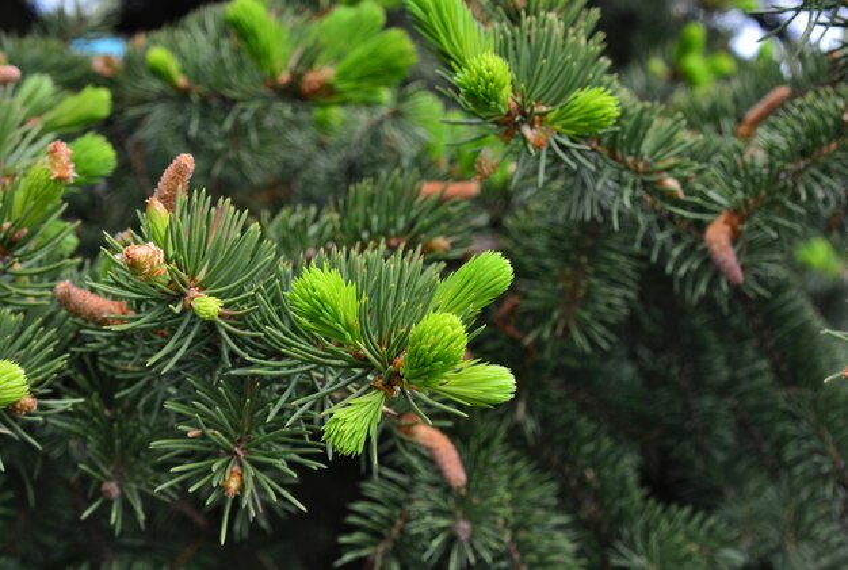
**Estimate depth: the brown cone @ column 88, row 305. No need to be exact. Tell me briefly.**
41 centimetres or so.

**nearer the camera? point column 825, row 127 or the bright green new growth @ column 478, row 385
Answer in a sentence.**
The bright green new growth @ column 478, row 385 is in front.

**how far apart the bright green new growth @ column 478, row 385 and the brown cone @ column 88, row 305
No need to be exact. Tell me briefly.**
Around 13 centimetres.

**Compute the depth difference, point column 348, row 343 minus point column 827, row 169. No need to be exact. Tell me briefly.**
That's about -11 centimetres.

